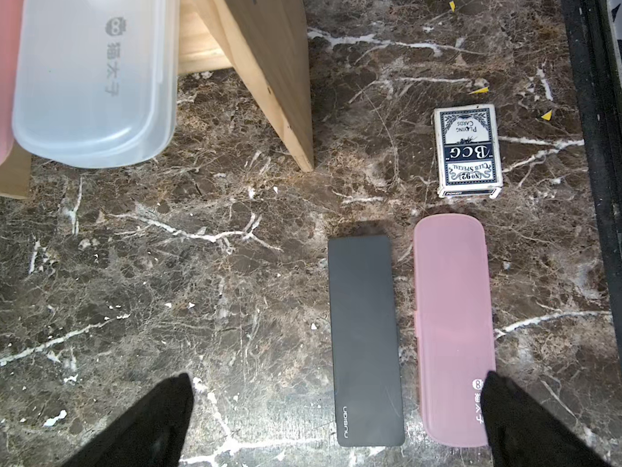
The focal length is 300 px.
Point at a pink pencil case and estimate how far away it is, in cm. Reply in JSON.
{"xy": [451, 267], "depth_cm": 32.5}
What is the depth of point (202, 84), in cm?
40.2
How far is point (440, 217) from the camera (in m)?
0.335
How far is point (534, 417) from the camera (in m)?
0.072
